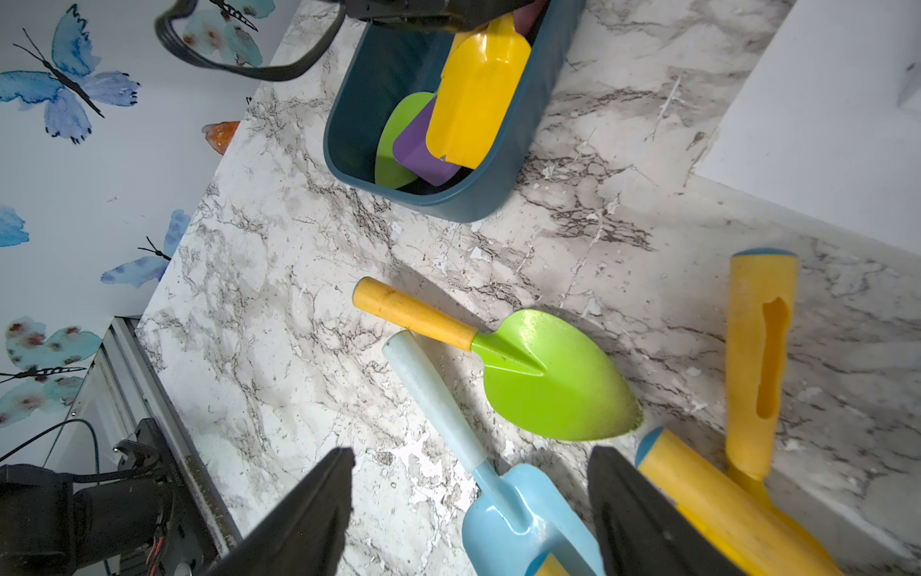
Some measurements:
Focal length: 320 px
forward gap from the jaw tips along the gripper's axis to the blue-capped handle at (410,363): 4.8 in
Up/down (gripper camera) from the tool axis to the shovel at (523,524): down
the blue-capped handle lateral offset from the jaws: 1.5 in to the left
fingers to the shovel at (523,524) forward along the tool axis: 2.3 in
the shovel at (523,524) side relative to gripper (left/right): right
